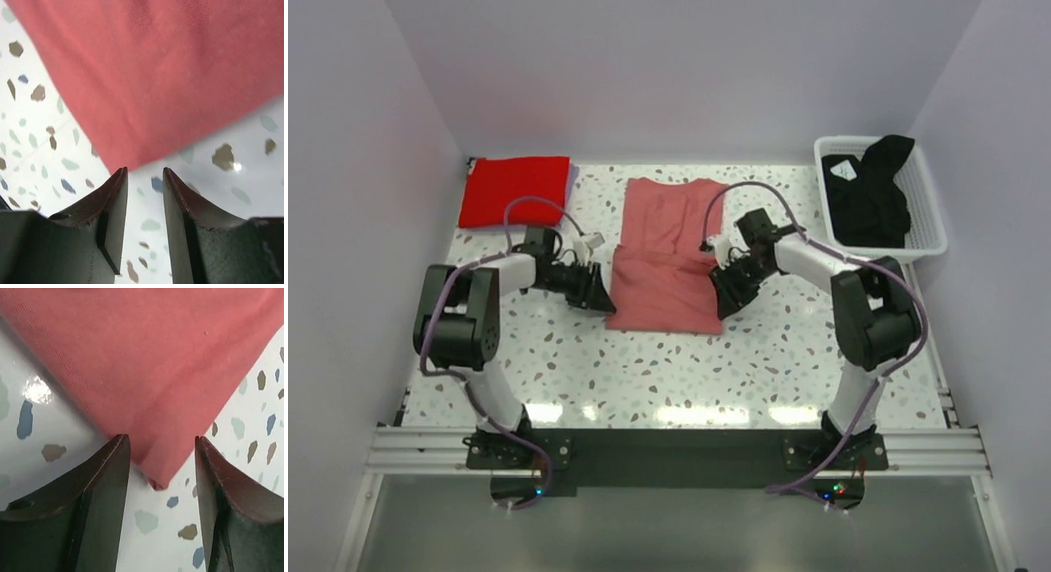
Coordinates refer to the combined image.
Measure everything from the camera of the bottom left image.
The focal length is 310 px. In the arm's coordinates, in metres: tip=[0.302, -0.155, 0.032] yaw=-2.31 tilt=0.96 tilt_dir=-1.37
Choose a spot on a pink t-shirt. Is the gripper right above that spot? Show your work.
Pink t-shirt: pixel (157, 315)
Going straight down, the gripper lands at: (135, 432)
Gap right in the image ≈ 0.014 m
Gap up in the image ≈ 0.062 m
Image right, in the arm's axes = (cos(yaw), sin(yaw)) = (cos(-2.31), sin(-2.31)) = (-0.674, -0.739)
Image up, in the arm's axes = (-sin(yaw), cos(yaw)) = (0.739, -0.674)
Move = gap right × image right + gap up × image up = 0.014 × (-0.674, -0.739) + 0.062 × (0.739, -0.674) = (0.036, -0.052) m
New position = tip + move = (0.302, -0.155) + (0.036, -0.052) = (0.338, -0.207) m
Distance to move = √(0.036² + (-0.052)²) = 0.063 m
Lined up (within 0.02 m)? 0.063 ≥ 0.02, so no
